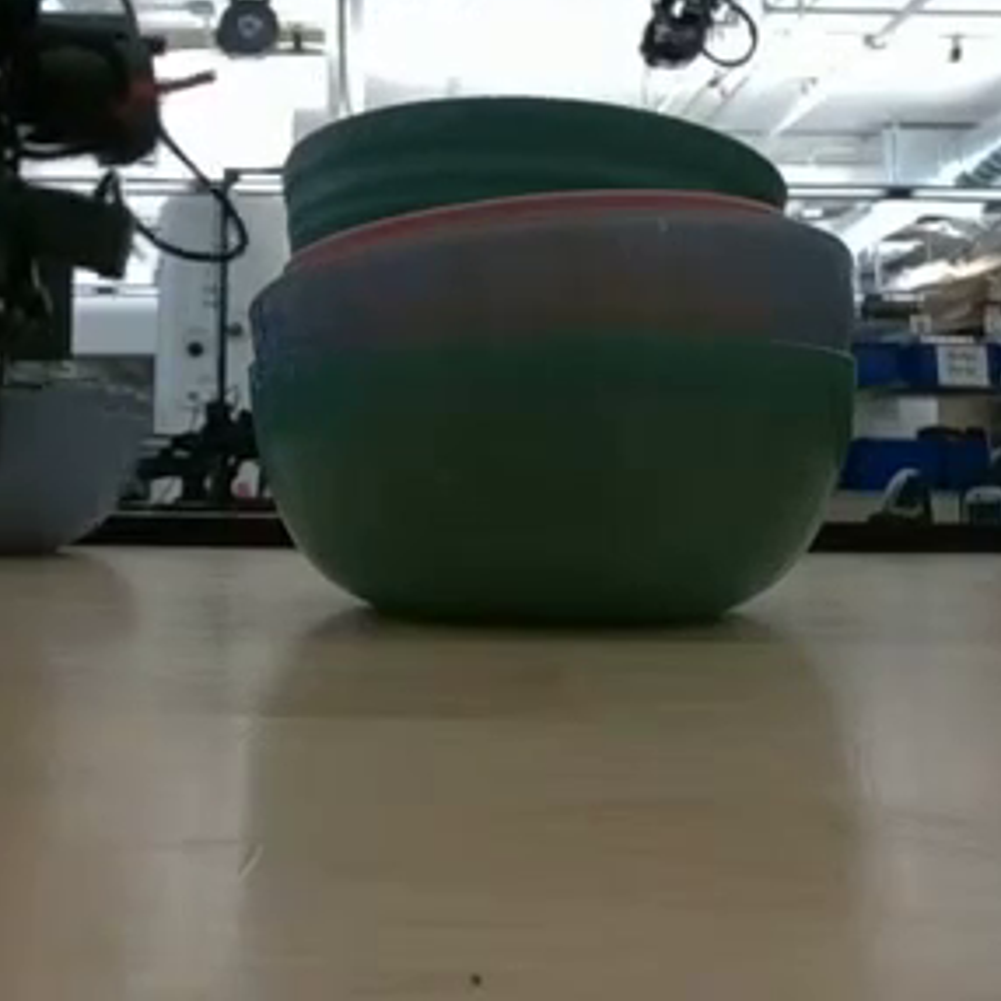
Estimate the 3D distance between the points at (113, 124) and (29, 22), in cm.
6.1
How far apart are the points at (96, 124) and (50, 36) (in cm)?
4.6
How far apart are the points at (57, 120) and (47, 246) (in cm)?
7.3
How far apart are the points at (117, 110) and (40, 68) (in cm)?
4.2
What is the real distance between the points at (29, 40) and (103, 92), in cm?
4.2
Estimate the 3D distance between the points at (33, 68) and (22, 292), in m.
0.12
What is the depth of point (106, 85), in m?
0.56
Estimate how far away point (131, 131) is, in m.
0.58
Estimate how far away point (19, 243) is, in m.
0.53
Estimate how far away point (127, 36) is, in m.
0.59
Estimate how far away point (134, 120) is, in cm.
57.5
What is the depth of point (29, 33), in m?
0.55
